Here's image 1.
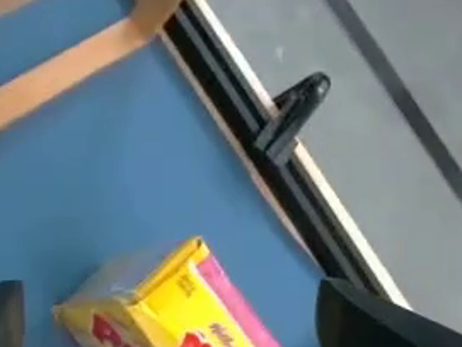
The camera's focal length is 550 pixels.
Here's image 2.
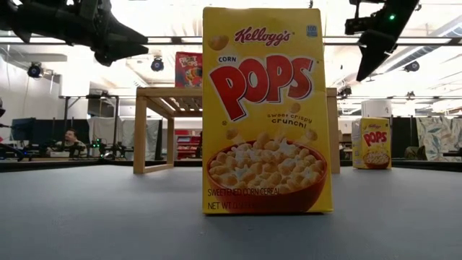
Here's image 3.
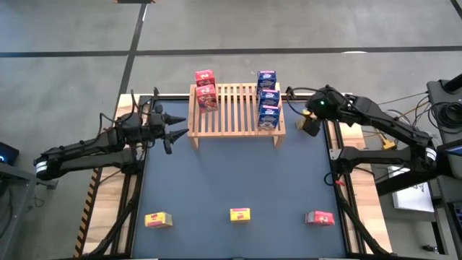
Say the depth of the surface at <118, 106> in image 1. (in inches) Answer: It's 13.7 inches away.
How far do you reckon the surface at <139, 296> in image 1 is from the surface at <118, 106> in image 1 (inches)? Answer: About 6.9 inches apart.
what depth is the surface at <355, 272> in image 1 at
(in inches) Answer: Looks like 15.0 inches.
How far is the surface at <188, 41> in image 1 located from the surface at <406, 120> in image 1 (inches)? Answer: It comes to 55.6 inches.
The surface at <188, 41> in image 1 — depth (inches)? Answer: Its depth is about 14.6 inches.
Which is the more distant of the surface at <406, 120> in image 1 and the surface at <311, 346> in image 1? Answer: The surface at <406, 120> in image 1 is the farther one.
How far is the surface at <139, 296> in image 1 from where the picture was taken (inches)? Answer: The depth is 7.8 inches.
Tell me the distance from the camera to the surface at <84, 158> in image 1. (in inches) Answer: Close to 12.9 inches.
